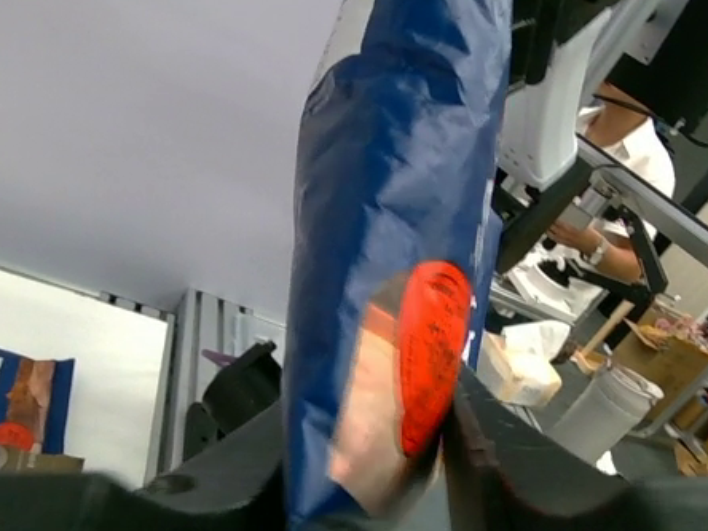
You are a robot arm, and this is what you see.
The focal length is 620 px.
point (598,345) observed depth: 160.0 inches
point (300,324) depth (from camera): 3.6 inches
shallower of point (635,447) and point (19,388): point (19,388)
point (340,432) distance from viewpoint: 3.4 inches
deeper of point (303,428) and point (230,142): point (230,142)
